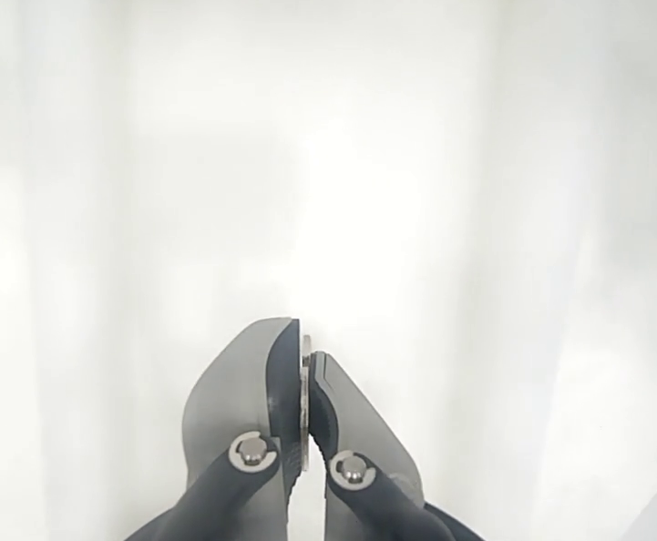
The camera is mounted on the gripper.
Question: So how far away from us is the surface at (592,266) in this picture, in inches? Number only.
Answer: 8.1

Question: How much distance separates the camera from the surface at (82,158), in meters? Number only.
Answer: 0.183

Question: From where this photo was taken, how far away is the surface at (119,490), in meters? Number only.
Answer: 0.219

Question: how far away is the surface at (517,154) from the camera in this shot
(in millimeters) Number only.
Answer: 196

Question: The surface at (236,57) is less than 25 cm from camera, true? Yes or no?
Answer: yes

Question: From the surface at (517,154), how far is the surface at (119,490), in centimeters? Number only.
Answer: 26.0

